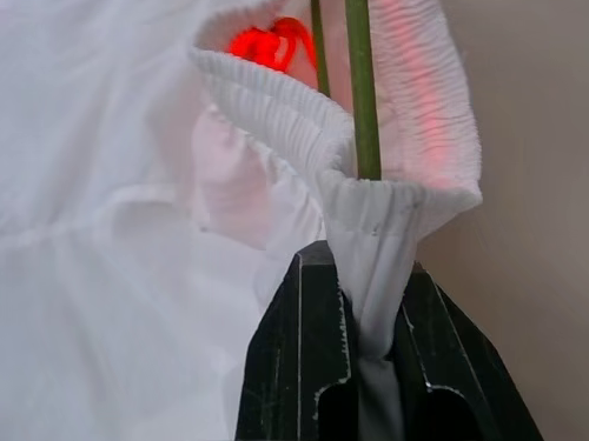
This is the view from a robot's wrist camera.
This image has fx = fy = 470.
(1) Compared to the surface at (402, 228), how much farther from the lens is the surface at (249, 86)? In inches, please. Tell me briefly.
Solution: Close to 1.8 inches.
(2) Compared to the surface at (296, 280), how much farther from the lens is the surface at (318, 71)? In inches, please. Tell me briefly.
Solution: Close to 2.3 inches.
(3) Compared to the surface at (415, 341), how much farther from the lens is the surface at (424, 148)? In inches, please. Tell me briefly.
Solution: Close to 1.6 inches.
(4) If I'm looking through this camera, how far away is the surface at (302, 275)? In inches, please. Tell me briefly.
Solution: It's roughly 2.7 inches from the lens.
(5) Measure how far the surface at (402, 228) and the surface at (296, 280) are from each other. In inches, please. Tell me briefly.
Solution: I'd say 0.7 inches.
